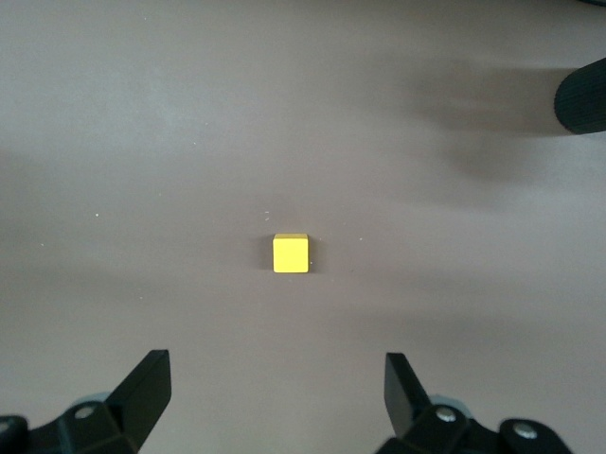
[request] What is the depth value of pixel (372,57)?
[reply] The depth is 53.2 cm.
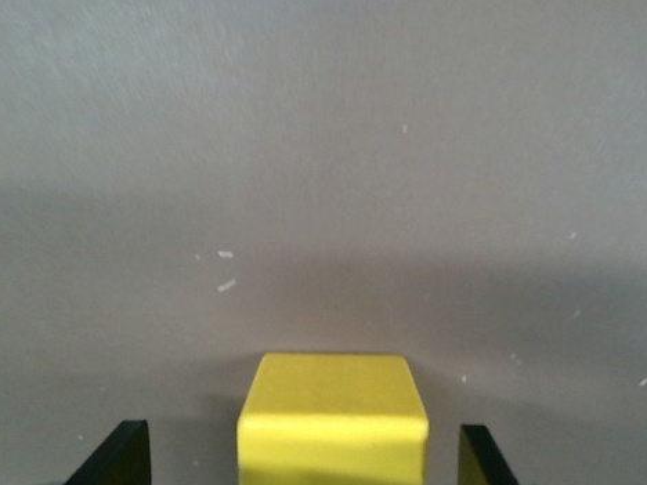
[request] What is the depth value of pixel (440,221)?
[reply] The depth is 17.7 cm.
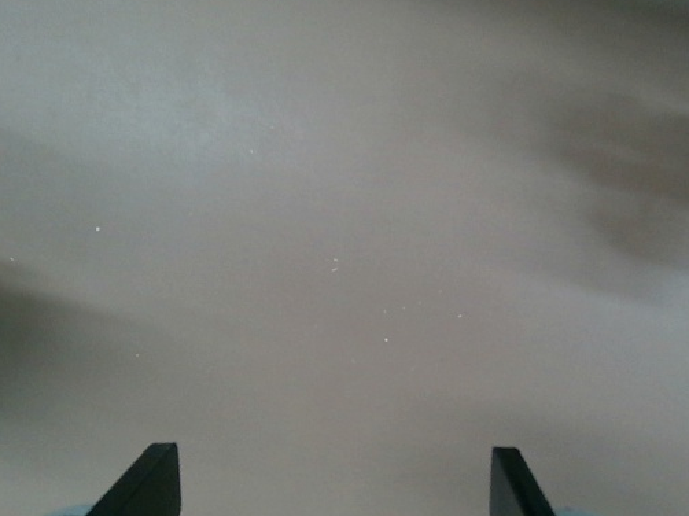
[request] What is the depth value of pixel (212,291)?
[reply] The depth is 60.0 cm.
